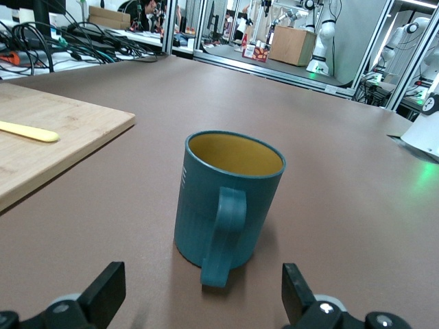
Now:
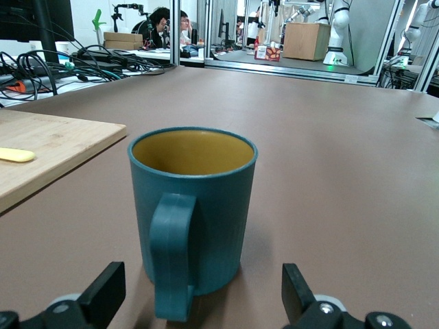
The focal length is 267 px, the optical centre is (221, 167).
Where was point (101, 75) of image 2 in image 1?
[95, 56]
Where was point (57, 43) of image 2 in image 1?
[49, 15]
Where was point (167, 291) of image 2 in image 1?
[217, 262]
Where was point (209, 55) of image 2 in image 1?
[199, 47]
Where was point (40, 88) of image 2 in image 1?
[36, 63]
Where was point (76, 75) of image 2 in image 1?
[68, 52]
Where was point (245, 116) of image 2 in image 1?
[241, 116]
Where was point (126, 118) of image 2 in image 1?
[128, 105]
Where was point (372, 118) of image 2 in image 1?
[350, 131]
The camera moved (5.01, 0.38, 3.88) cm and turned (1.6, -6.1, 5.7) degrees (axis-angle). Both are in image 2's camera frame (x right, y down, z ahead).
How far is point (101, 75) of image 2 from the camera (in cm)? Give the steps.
Match in image 1: (95, 56)
Lens distortion: small
Without the rotation = (95, 56) rotated by (-1.6, 6.1, -5.7) degrees = (120, 80)
Disparity in x = 120 − 101 = 19 px
Pixels from centre = 120 − 221 = -101 px
Depth = (focal length × move right − pixels from centre × move ahead) / disparity = (267 × 5.01 − (-101) × 3.88) / 19 = (1337.67 − (-391.88)) / 19 = 1729.55 / 19 = 91.0 cm
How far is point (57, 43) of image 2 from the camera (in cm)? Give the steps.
Match in image 1: (49, 15)
Lens distortion: small
Without the rotation = (49, 15) rotated by (-1.6, 6.1, -5.7) degrees = (76, 49)
Disparity in x = 76 − 57 = 19 px
Pixels from centre = 76 − 221 = -145 px
Depth = (focal length × move right − pixels from centre × move ahead) / disparity = (267 × 5.01 − (-145) × 3.88) / 19 = (1337.67 − (-562.6)) / 19 = 1900.27 / 19 = 100.0 cm
